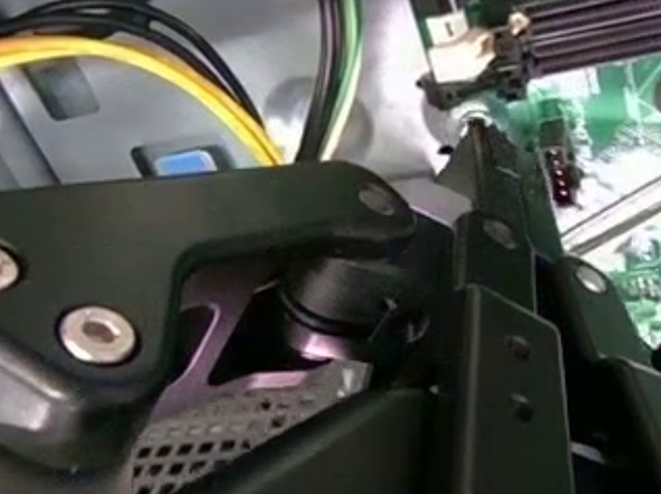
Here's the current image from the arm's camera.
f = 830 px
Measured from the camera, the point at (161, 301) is 8.2 cm away.
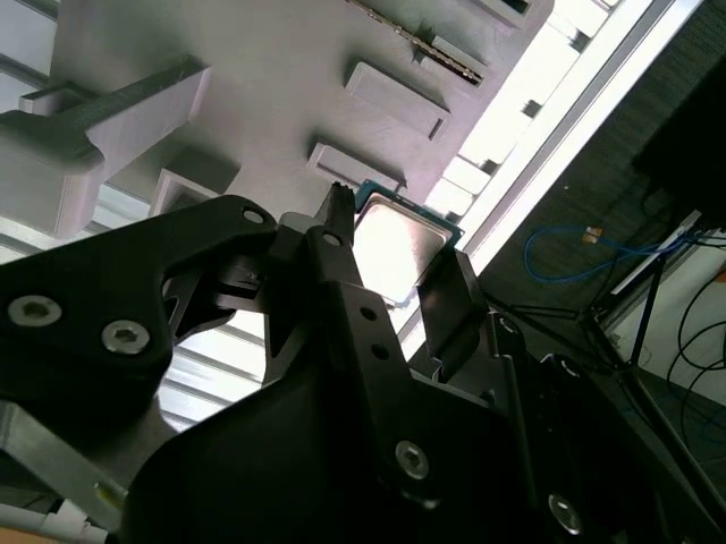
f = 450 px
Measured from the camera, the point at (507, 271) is 133.7 cm away.
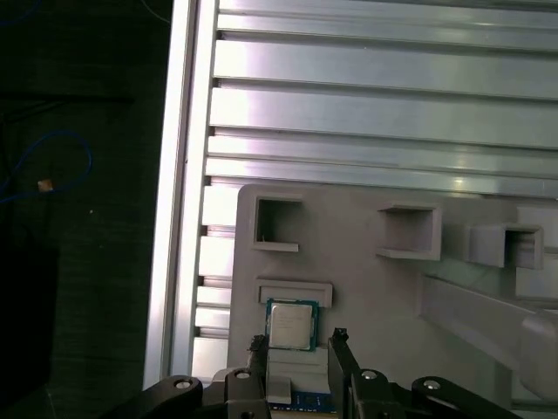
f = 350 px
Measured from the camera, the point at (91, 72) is 116.7 cm away.
